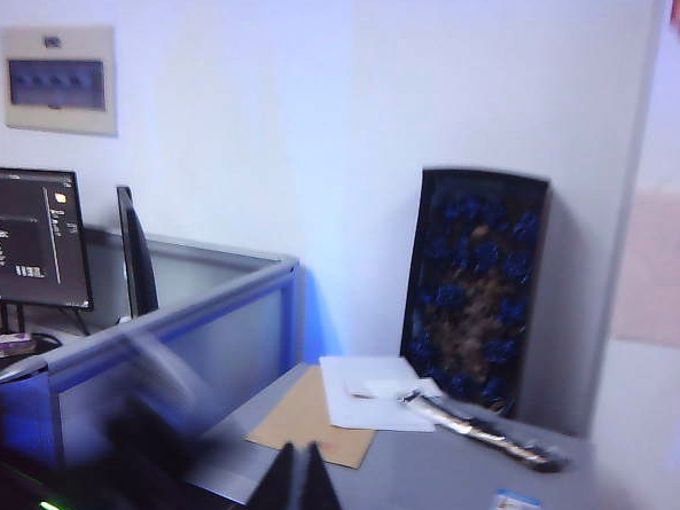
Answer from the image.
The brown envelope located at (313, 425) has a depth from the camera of 0.683 m.
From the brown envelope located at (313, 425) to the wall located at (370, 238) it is 0.489 m.
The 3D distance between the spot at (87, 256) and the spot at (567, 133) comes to 1.098 m.
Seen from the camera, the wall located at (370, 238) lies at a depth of 1.089 m.
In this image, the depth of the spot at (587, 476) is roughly 0.617 m.
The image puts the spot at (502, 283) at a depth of 0.905 m.
